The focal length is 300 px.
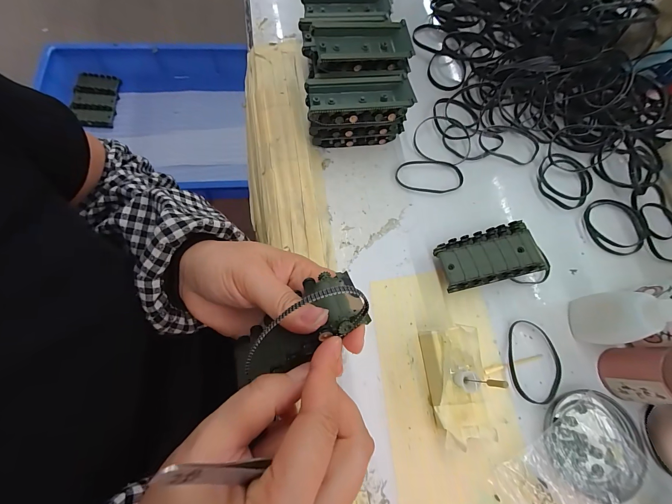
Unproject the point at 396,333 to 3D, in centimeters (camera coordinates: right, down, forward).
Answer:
(5.5, 7.4, 27.3)

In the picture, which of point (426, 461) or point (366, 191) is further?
point (366, 191)

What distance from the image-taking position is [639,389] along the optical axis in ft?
0.79

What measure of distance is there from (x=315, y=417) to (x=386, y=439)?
152mm

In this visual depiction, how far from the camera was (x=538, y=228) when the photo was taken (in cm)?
32.2

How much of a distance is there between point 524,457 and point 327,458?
20.7 centimetres

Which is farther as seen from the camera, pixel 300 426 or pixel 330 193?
pixel 330 193

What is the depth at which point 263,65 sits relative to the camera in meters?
0.37

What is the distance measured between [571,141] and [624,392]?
0.849 feet

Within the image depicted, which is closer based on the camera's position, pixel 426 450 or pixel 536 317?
pixel 426 450

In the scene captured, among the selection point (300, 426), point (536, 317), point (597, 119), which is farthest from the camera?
point (597, 119)

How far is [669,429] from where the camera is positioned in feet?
0.84

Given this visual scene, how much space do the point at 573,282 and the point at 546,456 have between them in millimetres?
165

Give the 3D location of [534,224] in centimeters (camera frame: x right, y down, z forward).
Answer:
(21.3, -3.0, 32.3)

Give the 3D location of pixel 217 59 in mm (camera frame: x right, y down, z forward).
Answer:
(-267, -435, 680)

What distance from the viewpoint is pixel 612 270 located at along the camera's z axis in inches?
12.20

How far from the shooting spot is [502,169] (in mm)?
339

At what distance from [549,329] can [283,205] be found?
0.919ft

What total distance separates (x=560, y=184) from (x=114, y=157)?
469 millimetres

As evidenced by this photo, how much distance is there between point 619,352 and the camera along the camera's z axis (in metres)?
0.27

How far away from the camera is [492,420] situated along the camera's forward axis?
0.23 m

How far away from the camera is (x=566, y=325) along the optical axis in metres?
0.29

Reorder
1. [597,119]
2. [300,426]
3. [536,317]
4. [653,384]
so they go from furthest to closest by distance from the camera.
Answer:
[597,119], [536,317], [653,384], [300,426]
